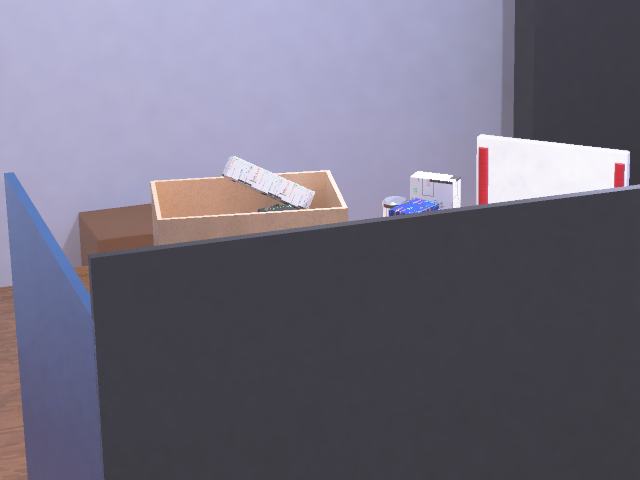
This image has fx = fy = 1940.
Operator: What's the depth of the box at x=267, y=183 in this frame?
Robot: 13 ft
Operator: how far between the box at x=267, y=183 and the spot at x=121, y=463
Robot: 3 ft
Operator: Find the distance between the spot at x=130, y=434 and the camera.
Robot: 11 ft
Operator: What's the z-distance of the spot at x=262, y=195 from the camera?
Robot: 14 ft
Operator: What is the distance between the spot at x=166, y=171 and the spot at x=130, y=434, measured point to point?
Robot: 11 ft
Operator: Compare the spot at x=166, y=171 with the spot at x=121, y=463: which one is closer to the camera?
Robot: the spot at x=121, y=463
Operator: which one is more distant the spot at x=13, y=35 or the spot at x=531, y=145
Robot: the spot at x=13, y=35
